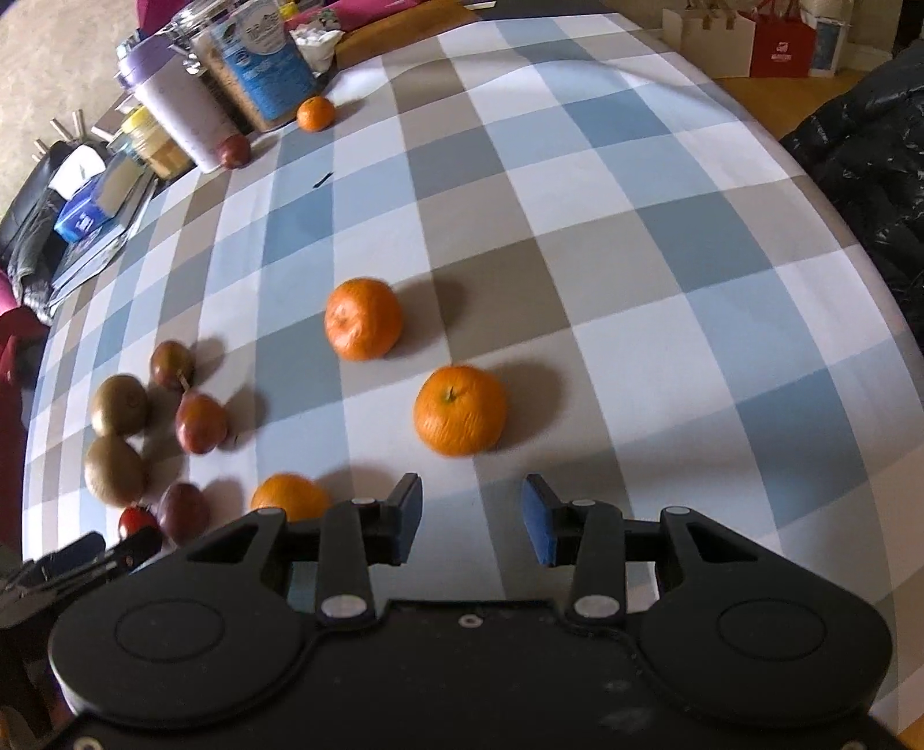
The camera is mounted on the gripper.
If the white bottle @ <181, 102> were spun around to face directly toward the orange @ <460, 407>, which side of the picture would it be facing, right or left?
right
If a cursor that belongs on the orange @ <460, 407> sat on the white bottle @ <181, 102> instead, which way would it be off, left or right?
left
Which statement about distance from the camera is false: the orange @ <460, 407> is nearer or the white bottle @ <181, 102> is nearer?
the white bottle is nearer
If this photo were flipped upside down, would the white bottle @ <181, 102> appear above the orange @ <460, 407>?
no
